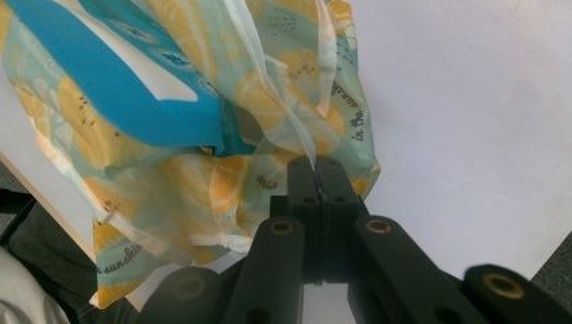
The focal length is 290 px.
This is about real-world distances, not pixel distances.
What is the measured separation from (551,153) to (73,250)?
617 mm

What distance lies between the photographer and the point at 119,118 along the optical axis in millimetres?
82

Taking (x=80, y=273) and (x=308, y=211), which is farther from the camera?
(x=80, y=273)

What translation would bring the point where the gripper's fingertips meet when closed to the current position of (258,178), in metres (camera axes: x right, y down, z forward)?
(-0.021, 0.001, 0.014)

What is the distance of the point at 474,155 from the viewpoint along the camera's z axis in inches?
10.87

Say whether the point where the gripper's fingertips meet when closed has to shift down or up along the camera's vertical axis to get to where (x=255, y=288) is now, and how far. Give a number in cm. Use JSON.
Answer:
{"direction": "down", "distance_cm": 1.7}

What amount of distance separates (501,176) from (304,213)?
0.272 metres

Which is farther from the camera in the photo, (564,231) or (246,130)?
(564,231)

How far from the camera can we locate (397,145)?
0.289 m

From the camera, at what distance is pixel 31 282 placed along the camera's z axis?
0.419 m

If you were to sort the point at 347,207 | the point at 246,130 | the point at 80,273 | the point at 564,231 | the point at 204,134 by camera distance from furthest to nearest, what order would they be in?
the point at 80,273 → the point at 564,231 → the point at 246,130 → the point at 204,134 → the point at 347,207

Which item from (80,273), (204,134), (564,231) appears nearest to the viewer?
(204,134)

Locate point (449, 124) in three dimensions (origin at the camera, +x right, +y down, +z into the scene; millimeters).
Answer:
(159, -35, 282)

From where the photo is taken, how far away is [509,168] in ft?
0.887

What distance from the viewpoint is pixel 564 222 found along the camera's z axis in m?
0.260

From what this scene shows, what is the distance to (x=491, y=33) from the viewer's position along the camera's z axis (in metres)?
0.280

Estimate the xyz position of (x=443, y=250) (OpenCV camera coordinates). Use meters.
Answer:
(0.148, 0.083, 0.273)

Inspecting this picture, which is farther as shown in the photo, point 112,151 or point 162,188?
point 162,188

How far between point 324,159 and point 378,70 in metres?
0.215

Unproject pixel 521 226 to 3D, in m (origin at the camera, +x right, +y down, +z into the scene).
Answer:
(0.215, 0.059, 0.265)

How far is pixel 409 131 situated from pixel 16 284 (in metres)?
0.556

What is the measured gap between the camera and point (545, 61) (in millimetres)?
270

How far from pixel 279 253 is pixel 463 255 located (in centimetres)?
27.4

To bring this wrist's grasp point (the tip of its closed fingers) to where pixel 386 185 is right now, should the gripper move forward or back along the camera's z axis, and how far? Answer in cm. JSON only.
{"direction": "forward", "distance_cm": 17.4}

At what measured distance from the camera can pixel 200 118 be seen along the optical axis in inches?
3.86

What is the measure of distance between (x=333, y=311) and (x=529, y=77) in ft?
0.944

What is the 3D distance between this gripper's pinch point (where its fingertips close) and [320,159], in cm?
1.1
